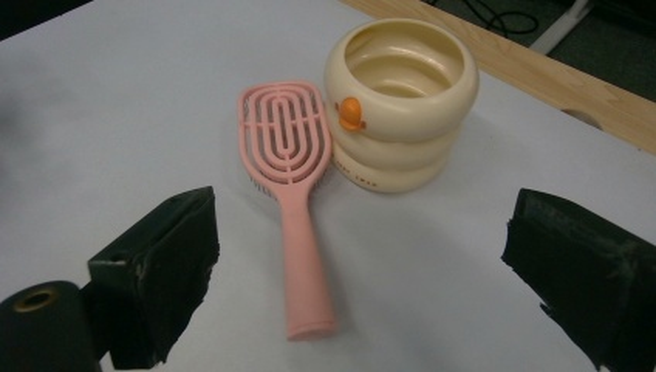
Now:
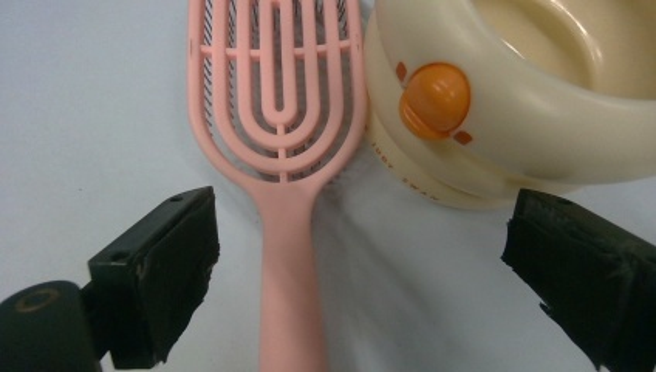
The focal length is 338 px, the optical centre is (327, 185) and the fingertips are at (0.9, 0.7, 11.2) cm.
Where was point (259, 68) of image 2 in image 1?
[273, 132]
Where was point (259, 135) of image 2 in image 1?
[276, 161]
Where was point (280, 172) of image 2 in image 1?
[288, 178]
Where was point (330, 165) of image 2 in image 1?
[315, 172]
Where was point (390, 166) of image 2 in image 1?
[348, 171]
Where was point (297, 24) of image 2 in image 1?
[291, 110]
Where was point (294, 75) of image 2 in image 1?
[292, 132]
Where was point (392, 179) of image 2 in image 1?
[352, 185]
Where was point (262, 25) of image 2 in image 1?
[274, 112]
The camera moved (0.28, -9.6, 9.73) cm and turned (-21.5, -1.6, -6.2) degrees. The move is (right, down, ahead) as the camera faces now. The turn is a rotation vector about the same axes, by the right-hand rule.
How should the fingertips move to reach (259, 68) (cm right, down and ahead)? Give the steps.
Same point in image 1: (273, 132)
Lens distortion: small
With the camera's turn undone = (273, 132) rotated by (21.5, 1.6, 6.2) degrees = (290, -19)
Parallax in y = -19 - 68 = -87 px
Pixels from centre = -19 - 185 = -204 px
Depth = (focal length · move down - pixels from centre · move ahead) / parallax = (338 · (-9.6) - (-204) · 9.73) / (-87) = (-3244.8 - (-1984.92)) / (-87) = -1259.88 / (-87) = 14.5 cm
Right of the camera = (x - centre x) · depth / focal length = (259 - 327) · 14.5 / 338 = -2.9 cm
Down from the camera = (y - centre y) · depth / focal length = (68 - 185) · 14.5 / 338 = -5.0 cm
From the fingertips = (right, down, depth) - fingertips = (-2.9, -5.0, 14.5) - (0.9, 0.7, 11.2) = (-3.8, -5.7, 3.3) cm
If I closed now, would that point be between the fingertips? no
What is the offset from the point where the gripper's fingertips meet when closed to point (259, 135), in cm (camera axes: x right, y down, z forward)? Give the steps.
Same point in image 1: (276, 161)
Lens distortion: small
With the camera's turn undone = (276, 161) rotated by (21.5, 1.6, 6.2) degrees = (291, 18)
Parallax in y = 18 - 135 = -117 px
Pixels from centre = 18 - 185 = -167 px
Depth = (focal length · move down - pixels from centre · move ahead) / parallax = (338 · (-9.6) - (-167) · 9.73) / (-117) = (-3244.8 - (-1624.91)) / (-117) = -1619.89 / (-117) = 13.8 cm
Right of the camera = (x - centre x) · depth / focal length = (259 - 327) · 13.8 / 338 = -2.8 cm
Down from the camera = (y - centre y) · depth / focal length = (135 - 185) · 13.8 / 338 = -2.0 cm
From the fingertips = (right, down, depth) - fingertips = (-2.8, -2.0, 13.8) - (0.9, 0.7, 11.2) = (-3.7, -2.7, 2.6) cm
If I closed now, would that point be between the fingertips? no
